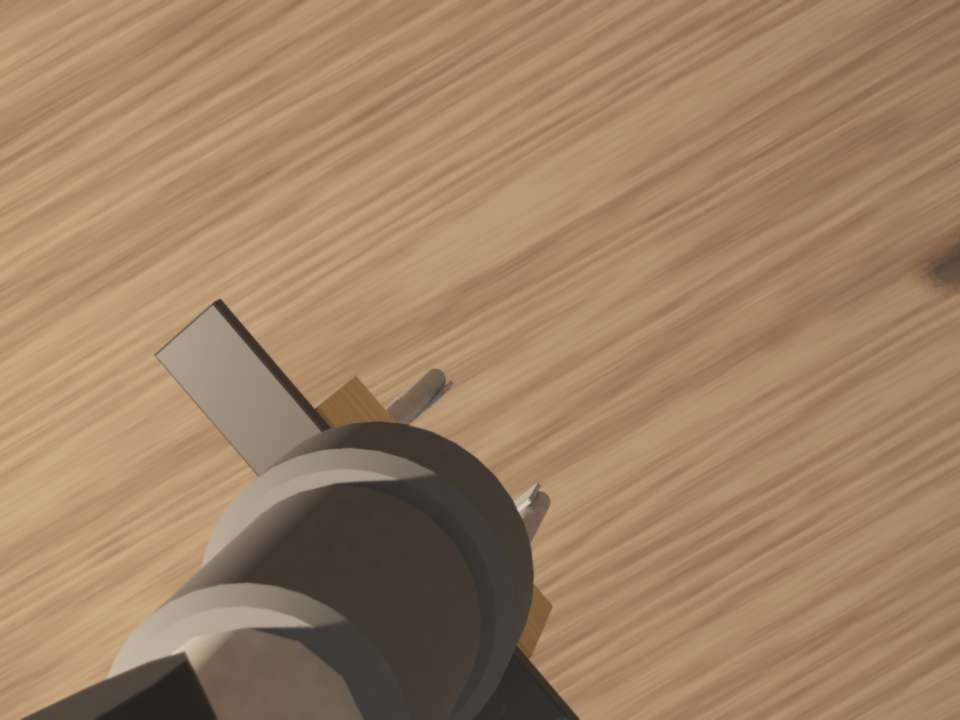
Pick the nearer of the surface at (x=932, y=6) and the surface at (x=429, y=576). -> the surface at (x=429, y=576)
Is the surface at (x=366, y=331) less than 100 cm away from where the picture was taken? -> yes
Estimate depth: the surface at (x=448, y=590). A rough figure will do. -> 37 cm
I'm wondering how far the surface at (x=448, y=590) is from the surface at (x=410, y=399). A rough figure will do. -> 13 cm
What's the depth of the surface at (x=322, y=552) in this frame? A rough figure will do. -> 34 cm
Distance from the surface at (x=932, y=6) to the surface at (x=243, y=229)? A rough figure will do. -> 28 cm
Estimate the extra distance from the camera to the surface at (x=243, y=229) compared with the surface at (x=410, y=399). A rough figure will do. -> 27 cm
